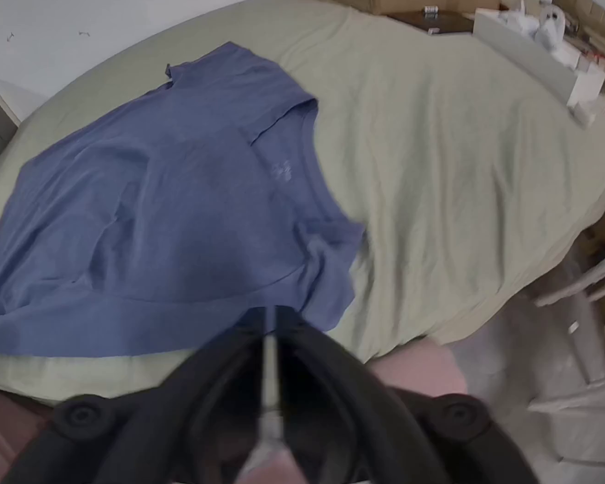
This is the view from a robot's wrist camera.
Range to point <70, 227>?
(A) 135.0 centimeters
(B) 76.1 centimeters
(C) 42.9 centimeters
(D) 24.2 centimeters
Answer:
D
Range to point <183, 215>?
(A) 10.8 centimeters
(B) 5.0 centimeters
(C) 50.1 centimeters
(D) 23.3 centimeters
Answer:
D
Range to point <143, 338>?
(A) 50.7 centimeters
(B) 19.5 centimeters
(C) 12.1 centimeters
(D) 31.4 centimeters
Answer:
B
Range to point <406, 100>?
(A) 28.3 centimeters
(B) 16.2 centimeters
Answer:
A
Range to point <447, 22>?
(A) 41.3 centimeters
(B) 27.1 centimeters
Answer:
A
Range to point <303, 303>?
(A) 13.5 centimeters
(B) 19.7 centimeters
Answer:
B
